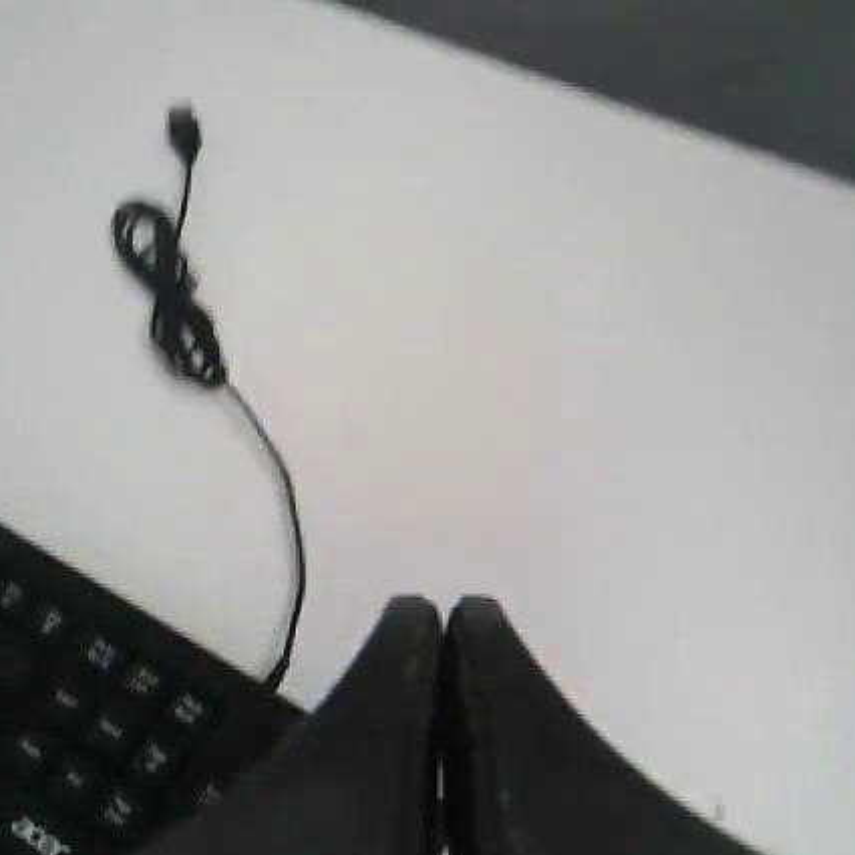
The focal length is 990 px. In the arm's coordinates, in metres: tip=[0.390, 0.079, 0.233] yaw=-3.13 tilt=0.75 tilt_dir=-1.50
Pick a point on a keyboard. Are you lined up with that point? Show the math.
Keyboard: at (1, 725)
Going straight down, the gripper lands at: (459, 812)
Error right in the picture ~ -0.159 m
Error up in the picture ~ 0.026 m
Picture right, in the arm's axes = (cos(yaw), sin(yaw)) = (cos(-3.13), sin(-3.13)) = (-1.000, -0.012)
Picture up, in the arm's axes = (-sin(yaw), cos(yaw)) = (0.012, -1.000)
Move = error right * picture right + error up * picture up = -0.159 * (-1.000, -0.012) + 0.026 * (0.012, -1.000) = (0.159, -0.024) m
Goal = tip + move = (0.390, 0.079) + (0.159, -0.024) = (0.549, 0.055) m
Length of the move = sqrt(0.159**2 + (-0.024)**2) = 0.161 m
Lined up (within 0.02 m)? 0.161 >= 0.02, so no
